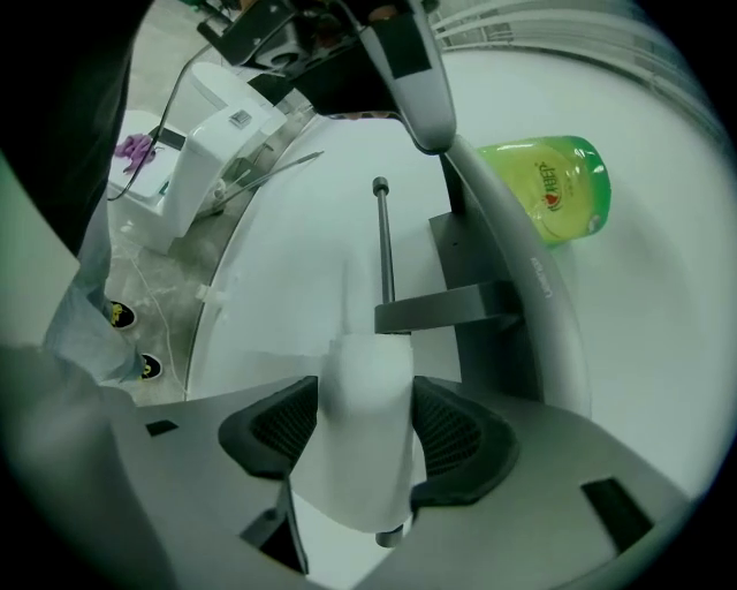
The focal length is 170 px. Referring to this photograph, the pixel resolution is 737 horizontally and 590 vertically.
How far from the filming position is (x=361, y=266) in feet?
0.79

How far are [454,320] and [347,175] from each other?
442 millimetres

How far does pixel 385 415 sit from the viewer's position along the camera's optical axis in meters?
0.07

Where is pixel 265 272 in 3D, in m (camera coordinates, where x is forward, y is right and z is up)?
(0.394, -0.250, 0.050)

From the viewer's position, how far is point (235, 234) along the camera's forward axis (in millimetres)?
822

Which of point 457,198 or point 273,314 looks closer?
point 457,198

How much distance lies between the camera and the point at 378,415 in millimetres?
74

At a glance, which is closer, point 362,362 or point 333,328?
point 362,362

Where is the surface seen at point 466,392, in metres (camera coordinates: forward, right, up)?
(0.061, 0.042, -0.041)

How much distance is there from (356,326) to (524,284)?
176mm

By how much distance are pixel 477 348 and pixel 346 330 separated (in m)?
0.15

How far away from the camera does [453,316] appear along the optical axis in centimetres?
7.8

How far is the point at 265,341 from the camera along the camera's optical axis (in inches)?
11.45

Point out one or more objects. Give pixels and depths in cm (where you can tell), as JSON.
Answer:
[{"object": "old roll", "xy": [365, 414], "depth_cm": 7.3}, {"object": "bar", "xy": [382, 235]}]

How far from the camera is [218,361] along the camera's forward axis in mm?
380

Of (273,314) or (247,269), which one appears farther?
(247,269)

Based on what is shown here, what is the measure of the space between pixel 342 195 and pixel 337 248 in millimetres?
156

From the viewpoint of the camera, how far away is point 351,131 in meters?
0.56
